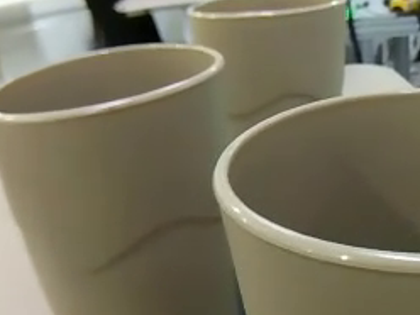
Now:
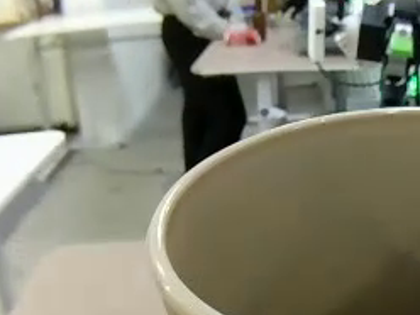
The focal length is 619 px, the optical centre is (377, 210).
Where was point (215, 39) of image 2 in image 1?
out of view
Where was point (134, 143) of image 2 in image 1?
hidden
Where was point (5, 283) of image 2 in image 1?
out of view
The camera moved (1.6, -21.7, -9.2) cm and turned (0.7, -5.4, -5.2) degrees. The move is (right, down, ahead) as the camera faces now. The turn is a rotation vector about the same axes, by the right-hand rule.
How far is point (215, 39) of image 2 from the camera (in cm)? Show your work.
Same point in image 1: out of view, so can't triangulate
Depth ≈ 227.1 cm
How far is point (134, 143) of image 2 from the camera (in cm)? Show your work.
Same point in image 1: hidden, so can't triangulate
Depth ≈ 375.0 cm
